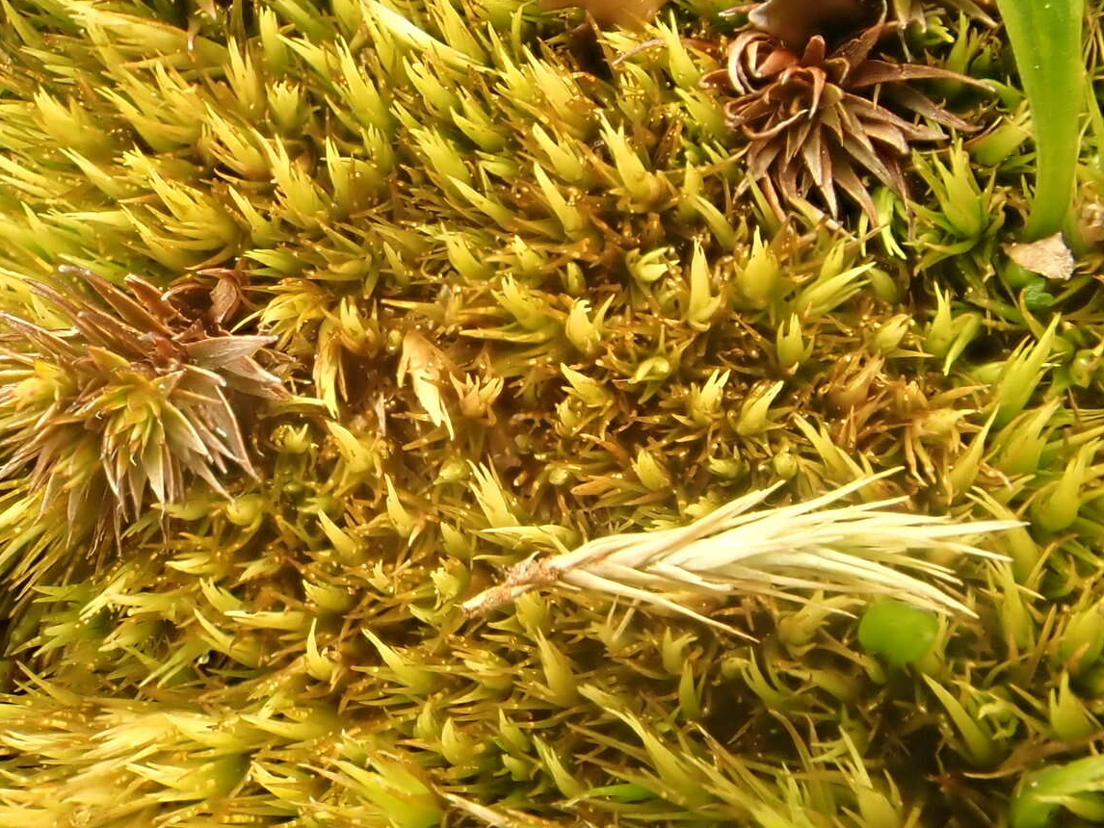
Could you work out the distance between the point at x=381, y=168 and the pale straw-colored grass spikelet near x=765, y=555?
A) 10.8 cm
B) 2.7 cm
C) 1.3 cm
D) 5.4 cm
-> B
does the camera sit more than 10 cm from the pale straw-colored grass spikelet near x=765, y=555
A) Yes
B) No
-> B
Where along the depth axis is the point at x=360, y=570, counting from the camera?
A) 6.9 cm
B) 12.4 cm
C) 3.8 cm
D) 22.5 cm
-> A
dist the point at x=763, y=391 to the point at x=360, y=570?
A) 2.0 cm
B) 3.3 cm
-> A
